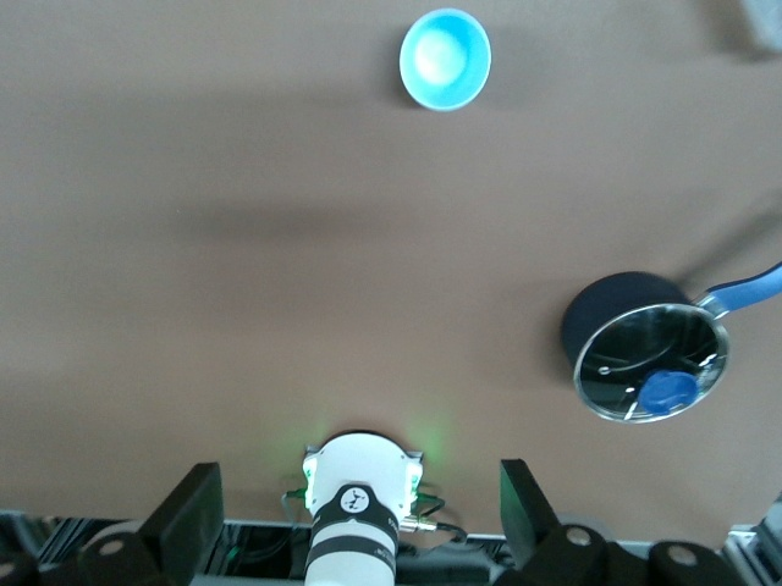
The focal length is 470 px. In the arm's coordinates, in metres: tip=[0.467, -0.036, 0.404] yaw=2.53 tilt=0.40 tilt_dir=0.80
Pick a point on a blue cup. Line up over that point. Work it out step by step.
Blue cup: at (446, 51)
Going straight down, the gripper lands at: (404, 167)
Error right in the picture ≈ 0.039 m
Error up in the picture ≈ 0.114 m
Picture right, in the arm's axes = (cos(yaw), sin(yaw)) = (cos(2.53), sin(2.53)) = (-0.819, 0.574)
Picture up, in the arm's axes = (-sin(yaw), cos(yaw)) = (-0.574, -0.819)
Move = error right * picture right + error up * picture up = 0.039 * (-0.819, 0.574) + 0.114 * (-0.574, -0.819) = (-0.097, -0.071) m
Goal = tip + move = (0.467, -0.036) + (-0.097, -0.071) = (0.370, -0.107) m
Distance to move = sqrt((-0.097)^2 + (-0.071)^2) = 0.120 m
Lined up before the move (within 0.02 m)? 0.120 >= 0.02, so no
